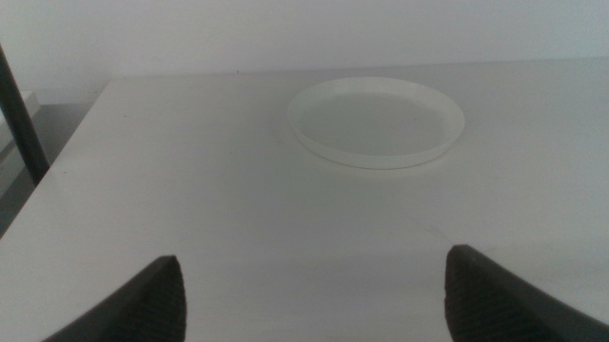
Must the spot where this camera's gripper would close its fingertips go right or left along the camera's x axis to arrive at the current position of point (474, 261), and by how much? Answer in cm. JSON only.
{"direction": "right", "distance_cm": 3.6}

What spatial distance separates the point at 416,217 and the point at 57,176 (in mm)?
328

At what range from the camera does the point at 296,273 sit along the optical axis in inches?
11.81

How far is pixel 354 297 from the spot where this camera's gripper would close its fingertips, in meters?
0.173

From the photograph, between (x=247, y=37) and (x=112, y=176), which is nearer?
(x=112, y=176)

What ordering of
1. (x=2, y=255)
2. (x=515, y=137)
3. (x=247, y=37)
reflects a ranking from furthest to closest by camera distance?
1. (x=247, y=37)
2. (x=515, y=137)
3. (x=2, y=255)

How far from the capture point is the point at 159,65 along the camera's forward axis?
23.20 inches

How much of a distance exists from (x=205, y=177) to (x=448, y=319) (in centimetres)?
31.4

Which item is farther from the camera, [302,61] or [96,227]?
[302,61]

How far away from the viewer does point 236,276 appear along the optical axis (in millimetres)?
298

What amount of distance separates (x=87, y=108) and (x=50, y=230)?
32.9cm

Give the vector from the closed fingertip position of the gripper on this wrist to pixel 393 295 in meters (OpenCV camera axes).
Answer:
(0.051, 0.052, 0.164)

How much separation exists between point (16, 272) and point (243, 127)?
9.83 inches

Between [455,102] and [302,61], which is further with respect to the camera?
[302,61]

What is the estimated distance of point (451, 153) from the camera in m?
0.427

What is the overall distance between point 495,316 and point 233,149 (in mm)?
370

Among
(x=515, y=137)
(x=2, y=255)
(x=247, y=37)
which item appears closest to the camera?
(x=2, y=255)

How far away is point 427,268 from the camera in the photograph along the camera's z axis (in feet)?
0.991

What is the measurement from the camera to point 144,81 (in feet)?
1.942

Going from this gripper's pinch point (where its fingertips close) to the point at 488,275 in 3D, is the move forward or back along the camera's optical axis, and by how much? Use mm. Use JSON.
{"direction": "back", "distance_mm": 22}

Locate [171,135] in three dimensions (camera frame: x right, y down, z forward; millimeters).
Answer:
(-148, -41, 465)

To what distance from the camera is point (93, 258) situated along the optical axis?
31.5 cm

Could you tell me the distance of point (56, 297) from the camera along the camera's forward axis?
285mm

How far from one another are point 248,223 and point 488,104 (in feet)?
1.109

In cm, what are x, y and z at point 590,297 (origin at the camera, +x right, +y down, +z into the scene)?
(18.0, 8.0, 27.7)

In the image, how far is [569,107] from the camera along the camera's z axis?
50.7 centimetres

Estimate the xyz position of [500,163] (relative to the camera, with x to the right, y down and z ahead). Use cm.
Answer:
(18.1, -0.9, 41.0)
